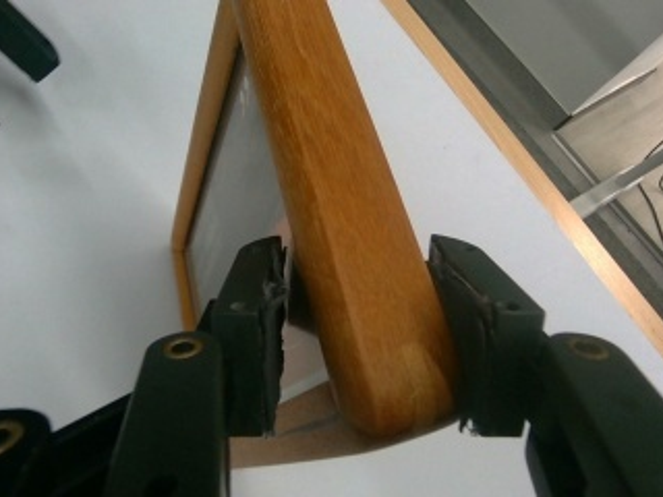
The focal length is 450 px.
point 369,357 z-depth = 7.8 cm.
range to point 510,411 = 7.6 cm.
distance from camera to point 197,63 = 30.9 cm.
